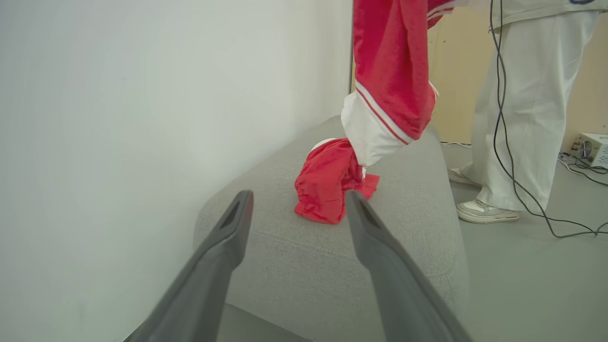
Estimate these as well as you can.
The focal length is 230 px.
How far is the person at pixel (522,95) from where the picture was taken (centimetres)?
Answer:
about 68.8 centimetres
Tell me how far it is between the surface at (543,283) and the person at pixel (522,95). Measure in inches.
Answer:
about 22.1 inches
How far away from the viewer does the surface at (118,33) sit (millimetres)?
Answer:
about 386 millimetres
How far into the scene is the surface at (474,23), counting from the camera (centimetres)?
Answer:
about 135.7 centimetres
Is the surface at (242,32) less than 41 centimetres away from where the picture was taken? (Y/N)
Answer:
N
